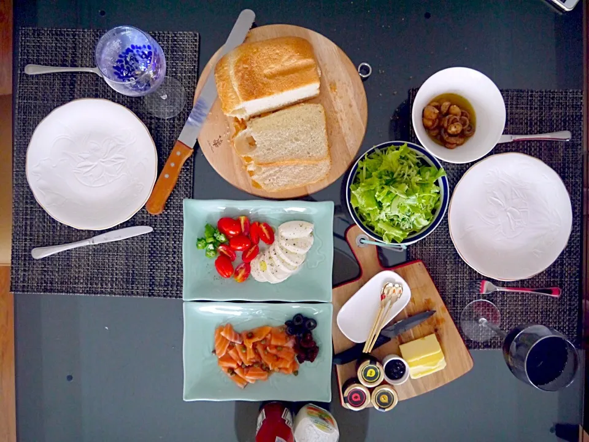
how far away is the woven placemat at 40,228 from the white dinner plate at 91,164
around 5.6 inches
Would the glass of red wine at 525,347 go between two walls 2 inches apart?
no
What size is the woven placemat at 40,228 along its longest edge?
around 17.2 inches
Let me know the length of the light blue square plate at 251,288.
around 9.7 inches
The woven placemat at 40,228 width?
around 11.6 inches
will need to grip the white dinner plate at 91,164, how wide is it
around 8.3 inches
